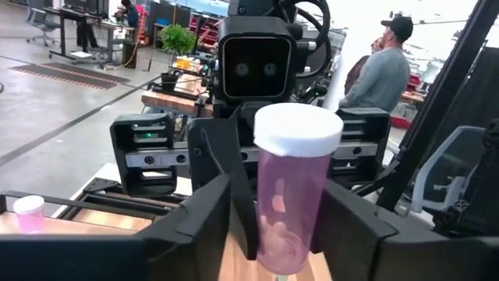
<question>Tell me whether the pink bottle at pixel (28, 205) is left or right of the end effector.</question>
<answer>left</answer>
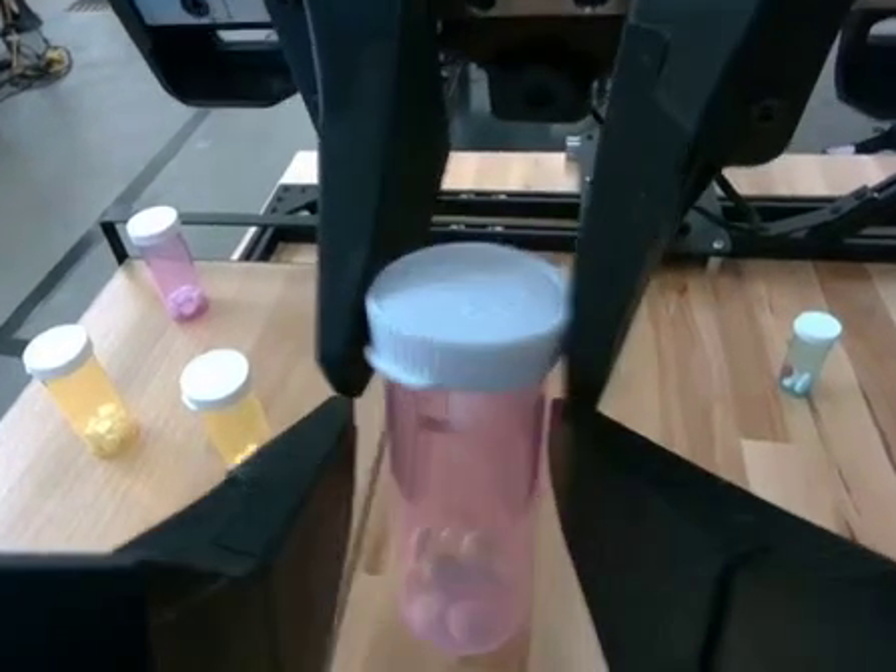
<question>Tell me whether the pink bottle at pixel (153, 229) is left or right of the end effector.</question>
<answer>left</answer>
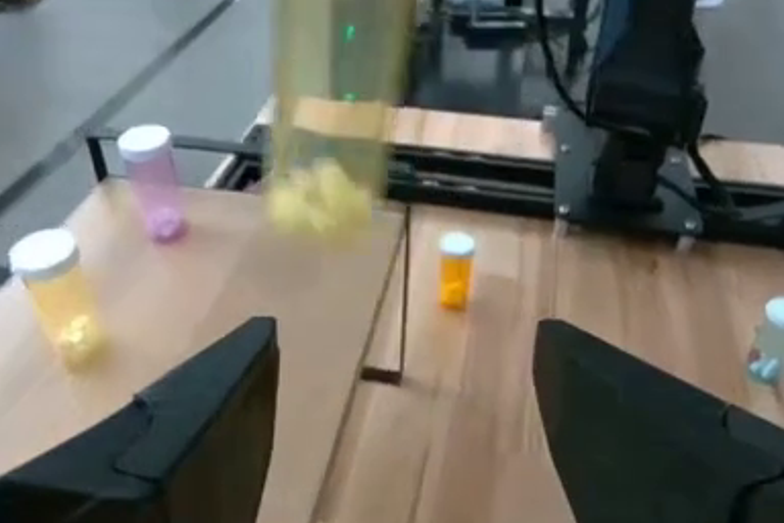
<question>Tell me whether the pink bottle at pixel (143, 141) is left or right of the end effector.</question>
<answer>left</answer>
